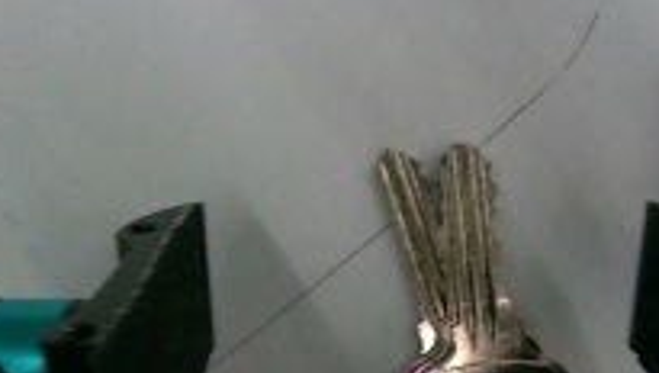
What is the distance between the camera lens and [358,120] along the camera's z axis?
0.114m

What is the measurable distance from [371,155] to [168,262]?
44 mm

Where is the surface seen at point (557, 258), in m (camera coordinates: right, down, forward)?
(0.037, 0.012, 0.111)

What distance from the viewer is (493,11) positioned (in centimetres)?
11.8

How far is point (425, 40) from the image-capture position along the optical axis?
0.383ft

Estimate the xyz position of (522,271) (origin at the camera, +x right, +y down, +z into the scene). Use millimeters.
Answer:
(31, 14, 111)

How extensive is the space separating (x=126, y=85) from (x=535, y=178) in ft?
0.222

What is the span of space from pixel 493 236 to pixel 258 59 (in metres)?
0.047

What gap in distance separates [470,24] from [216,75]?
43mm

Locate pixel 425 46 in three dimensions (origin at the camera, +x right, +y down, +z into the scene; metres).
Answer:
(0.016, -0.023, 0.116)

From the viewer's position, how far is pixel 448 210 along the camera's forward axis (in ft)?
0.362

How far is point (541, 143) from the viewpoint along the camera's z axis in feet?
0.375

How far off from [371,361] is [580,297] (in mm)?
35

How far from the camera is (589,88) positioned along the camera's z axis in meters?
0.116

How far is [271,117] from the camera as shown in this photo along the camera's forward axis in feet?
0.374

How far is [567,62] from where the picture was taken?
0.117 meters

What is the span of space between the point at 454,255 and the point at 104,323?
0.199 feet

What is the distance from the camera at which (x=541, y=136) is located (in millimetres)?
115
